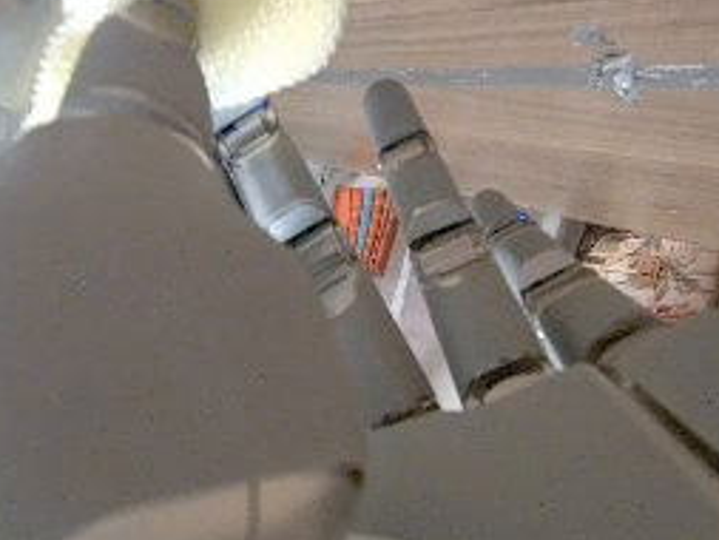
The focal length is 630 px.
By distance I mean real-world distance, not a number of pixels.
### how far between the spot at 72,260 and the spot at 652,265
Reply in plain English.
Roughly 535 mm in a straight line.

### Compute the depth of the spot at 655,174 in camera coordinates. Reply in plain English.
Looks like 379 mm.

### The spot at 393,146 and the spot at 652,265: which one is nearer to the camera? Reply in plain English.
The spot at 393,146 is nearer the lens.

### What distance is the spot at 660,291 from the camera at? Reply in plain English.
513 mm.

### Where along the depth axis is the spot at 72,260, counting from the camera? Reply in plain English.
54 mm from the camera.

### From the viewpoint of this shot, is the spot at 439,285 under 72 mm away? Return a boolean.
False

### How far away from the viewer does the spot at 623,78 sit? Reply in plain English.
About 268 mm.

